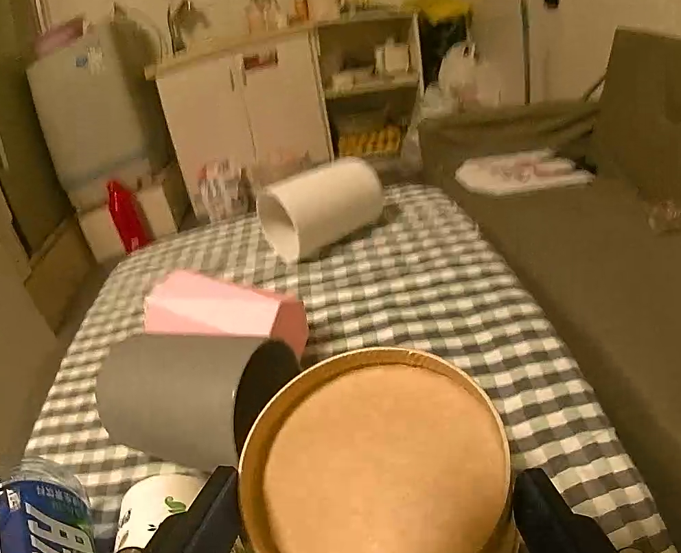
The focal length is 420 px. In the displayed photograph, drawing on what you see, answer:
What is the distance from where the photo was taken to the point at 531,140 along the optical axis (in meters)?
1.084

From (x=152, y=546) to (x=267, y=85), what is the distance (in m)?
1.953

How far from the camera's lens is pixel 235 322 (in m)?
0.235

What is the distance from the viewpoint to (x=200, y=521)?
78 mm

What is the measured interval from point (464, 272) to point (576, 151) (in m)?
1.023

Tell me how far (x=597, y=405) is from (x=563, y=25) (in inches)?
60.82

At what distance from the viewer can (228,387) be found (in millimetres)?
166

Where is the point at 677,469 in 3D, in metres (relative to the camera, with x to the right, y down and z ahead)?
(0.403, 0.209, 0.345)

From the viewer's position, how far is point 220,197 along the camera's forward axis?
185.6 centimetres

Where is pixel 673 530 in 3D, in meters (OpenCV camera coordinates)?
(0.426, 0.300, 0.337)

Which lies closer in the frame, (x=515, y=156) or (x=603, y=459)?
(x=603, y=459)

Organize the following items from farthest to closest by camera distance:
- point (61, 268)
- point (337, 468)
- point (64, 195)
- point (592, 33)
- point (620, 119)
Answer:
point (64, 195), point (61, 268), point (592, 33), point (620, 119), point (337, 468)

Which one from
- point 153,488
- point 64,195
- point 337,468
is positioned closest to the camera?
point 337,468

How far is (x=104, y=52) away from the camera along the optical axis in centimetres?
141.9

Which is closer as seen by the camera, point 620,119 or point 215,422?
point 215,422

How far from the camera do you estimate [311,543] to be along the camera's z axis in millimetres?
93

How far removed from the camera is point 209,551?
76 millimetres

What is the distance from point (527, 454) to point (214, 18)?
2.370 meters

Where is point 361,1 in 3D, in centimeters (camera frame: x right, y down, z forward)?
(6.8, -144.8, 186.0)

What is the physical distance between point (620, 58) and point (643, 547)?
1222 millimetres

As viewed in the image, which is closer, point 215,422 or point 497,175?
point 215,422

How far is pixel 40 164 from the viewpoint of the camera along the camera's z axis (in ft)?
5.067

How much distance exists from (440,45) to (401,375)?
7.038 ft
